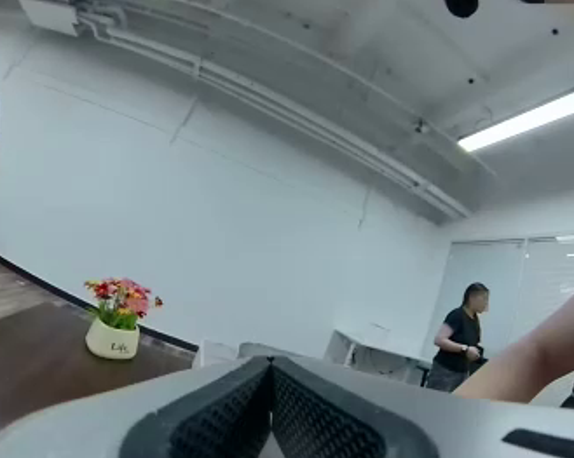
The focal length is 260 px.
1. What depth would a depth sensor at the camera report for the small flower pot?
Looking through the camera, the small flower pot is about 1.8 feet away.
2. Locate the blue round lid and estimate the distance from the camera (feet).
I can't answer that: there isn't a blue round lid in the photo.
